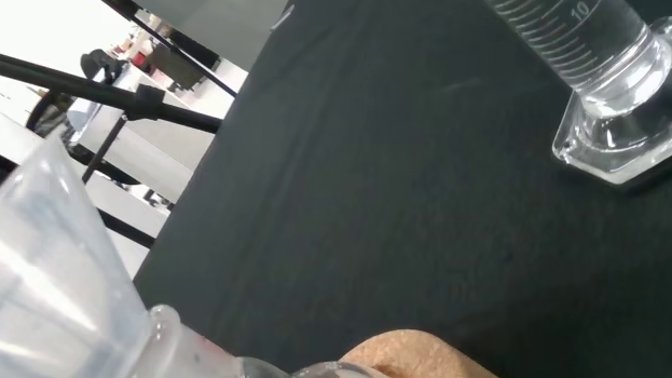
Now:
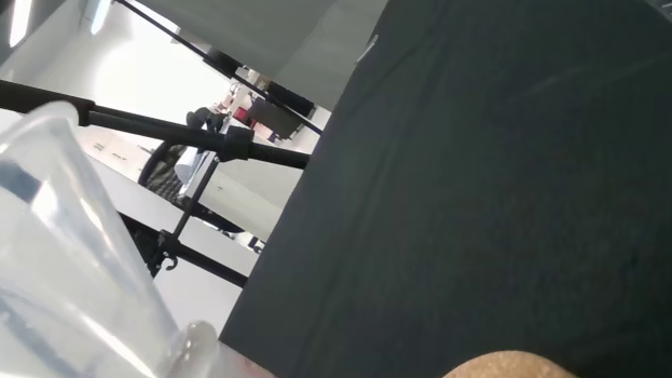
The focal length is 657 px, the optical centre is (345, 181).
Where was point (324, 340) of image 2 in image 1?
[236, 306]
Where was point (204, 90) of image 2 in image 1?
[100, 30]
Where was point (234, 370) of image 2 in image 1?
[195, 347]
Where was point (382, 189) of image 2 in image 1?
[296, 166]
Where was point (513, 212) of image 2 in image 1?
[416, 203]
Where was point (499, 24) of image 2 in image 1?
[413, 21]
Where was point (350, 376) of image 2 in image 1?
[262, 340]
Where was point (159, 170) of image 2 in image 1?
[49, 114]
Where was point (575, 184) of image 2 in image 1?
[469, 185]
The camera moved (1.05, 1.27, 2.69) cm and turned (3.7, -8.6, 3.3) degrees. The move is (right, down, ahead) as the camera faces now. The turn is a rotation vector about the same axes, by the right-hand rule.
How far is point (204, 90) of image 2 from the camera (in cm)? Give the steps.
In image 1: (100, 30)
Lens distortion: small
With the camera's turn undone = (100, 30) rotated by (-3.7, 8.6, -3.3) degrees = (203, 90)
Disparity in x = 203 - 204 = -1 px, too small to triangulate
Depth ≈ 531.6 cm
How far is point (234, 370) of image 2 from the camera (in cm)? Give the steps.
In image 1: (195, 347)
Lens distortion: small
With the camera's turn undone = (195, 347) rotated by (-3.7, 8.6, -3.3) degrees = (305, 394)
Disparity in x = 305 - 234 = 71 px
Pixels from centre = 305 - 345 = -40 px
Depth = (focal length * move right - pixels from centre * move ahead) / disparity = (657 * 1.05 - (-40) * 2.69) / 71 = (689.85 - (-107.6)) / 71 = 797.45 / 71 = 11.2 cm
